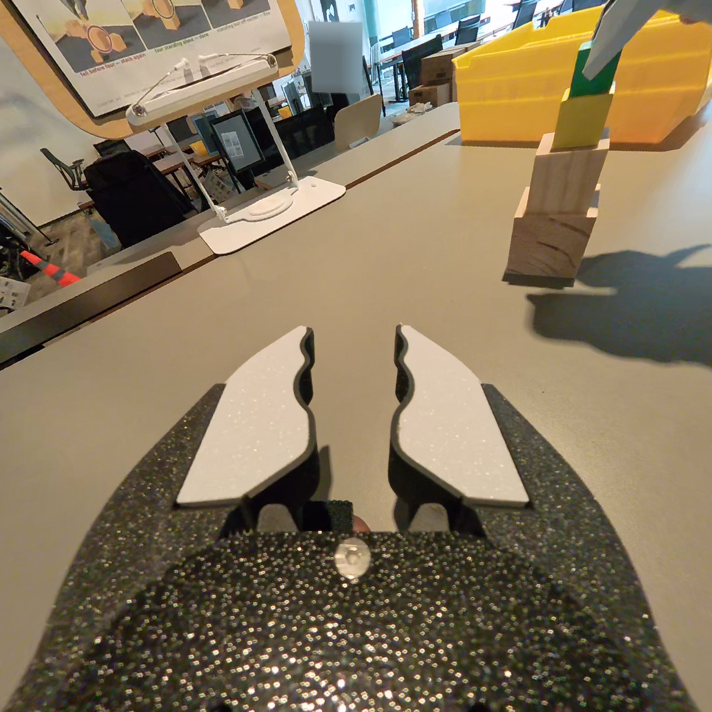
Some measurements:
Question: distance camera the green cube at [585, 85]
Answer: 16.9 centimetres

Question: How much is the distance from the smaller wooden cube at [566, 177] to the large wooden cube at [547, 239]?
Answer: 4.1 centimetres

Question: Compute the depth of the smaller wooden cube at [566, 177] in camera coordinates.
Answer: 19.5 centimetres

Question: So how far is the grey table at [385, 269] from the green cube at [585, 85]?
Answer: 18.1 centimetres

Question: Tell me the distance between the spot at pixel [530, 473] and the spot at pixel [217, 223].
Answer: 56.9 centimetres

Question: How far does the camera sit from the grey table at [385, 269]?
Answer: 30.5 centimetres

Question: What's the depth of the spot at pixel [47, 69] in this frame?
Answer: 33.4 centimetres

